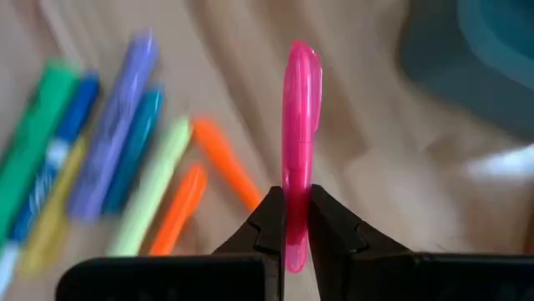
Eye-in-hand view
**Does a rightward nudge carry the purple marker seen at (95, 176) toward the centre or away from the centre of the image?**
toward the centre

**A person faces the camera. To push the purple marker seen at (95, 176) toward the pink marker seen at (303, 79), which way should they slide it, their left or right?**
left

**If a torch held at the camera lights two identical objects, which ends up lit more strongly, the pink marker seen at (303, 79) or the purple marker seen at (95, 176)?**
the pink marker

